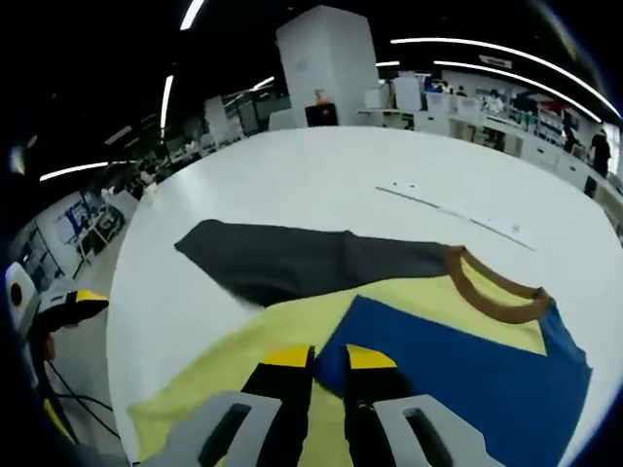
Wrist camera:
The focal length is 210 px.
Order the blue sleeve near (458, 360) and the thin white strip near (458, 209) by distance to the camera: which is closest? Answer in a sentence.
From the camera's viewpoint, the closer of the blue sleeve near (458, 360) and the thin white strip near (458, 209) is the blue sleeve.
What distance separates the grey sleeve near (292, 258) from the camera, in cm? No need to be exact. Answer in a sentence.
The range from the camera to the grey sleeve near (292, 258) is 24 cm.
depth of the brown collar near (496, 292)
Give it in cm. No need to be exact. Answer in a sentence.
From the viewpoint of this photo, the brown collar near (496, 292) is 15 cm away.
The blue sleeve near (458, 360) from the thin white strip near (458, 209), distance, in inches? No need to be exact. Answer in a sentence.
From the blue sleeve near (458, 360) to the thin white strip near (458, 209) it is 9 in.
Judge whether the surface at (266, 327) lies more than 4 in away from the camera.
yes
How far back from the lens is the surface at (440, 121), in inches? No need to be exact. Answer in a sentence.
The estimated depth of the surface at (440, 121) from the camera is 59 in.
